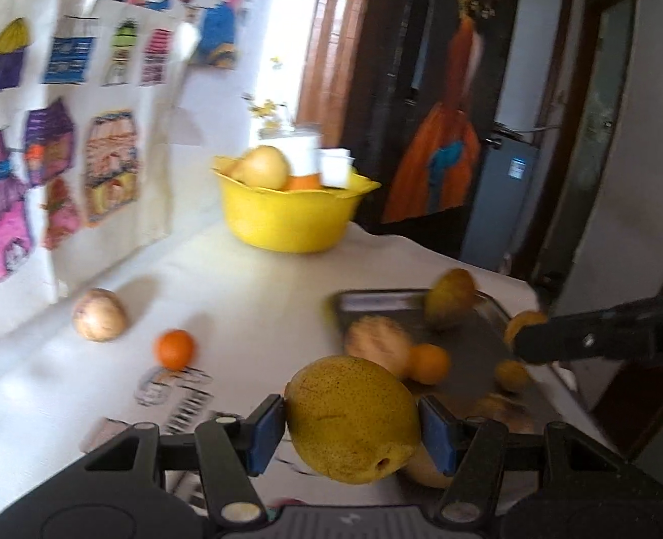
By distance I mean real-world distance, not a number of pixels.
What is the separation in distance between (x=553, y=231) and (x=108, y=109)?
242.3cm

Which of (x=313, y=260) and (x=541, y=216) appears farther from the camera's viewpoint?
(x=541, y=216)

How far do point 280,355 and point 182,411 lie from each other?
0.334 ft

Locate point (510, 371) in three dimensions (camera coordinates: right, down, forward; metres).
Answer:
(0.156, 0.086, 0.292)

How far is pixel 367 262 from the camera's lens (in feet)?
1.65

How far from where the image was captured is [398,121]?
2.665 ft

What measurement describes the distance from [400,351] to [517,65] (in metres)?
2.39

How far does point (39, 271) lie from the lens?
24.1 centimetres

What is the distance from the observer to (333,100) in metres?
0.54

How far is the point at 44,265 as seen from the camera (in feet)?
0.81

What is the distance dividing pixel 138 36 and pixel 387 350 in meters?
0.37

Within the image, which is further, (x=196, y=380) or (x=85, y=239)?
(x=85, y=239)

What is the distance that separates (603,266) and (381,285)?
3.956 feet

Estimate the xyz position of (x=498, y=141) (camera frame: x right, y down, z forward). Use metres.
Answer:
(0.647, -0.521, 1.322)

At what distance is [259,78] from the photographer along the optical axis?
0.51 metres

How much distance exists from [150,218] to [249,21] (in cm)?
31.8

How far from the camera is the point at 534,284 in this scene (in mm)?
2239

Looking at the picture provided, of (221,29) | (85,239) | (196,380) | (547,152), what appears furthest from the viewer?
(547,152)

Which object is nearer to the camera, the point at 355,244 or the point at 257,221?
the point at 257,221

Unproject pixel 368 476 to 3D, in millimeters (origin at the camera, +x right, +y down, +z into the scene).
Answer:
(13, 73, 118)

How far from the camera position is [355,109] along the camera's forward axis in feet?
2.05

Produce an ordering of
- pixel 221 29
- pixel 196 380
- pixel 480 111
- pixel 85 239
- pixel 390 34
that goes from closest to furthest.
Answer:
pixel 196 380 → pixel 85 239 → pixel 221 29 → pixel 390 34 → pixel 480 111

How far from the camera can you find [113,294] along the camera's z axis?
287 mm
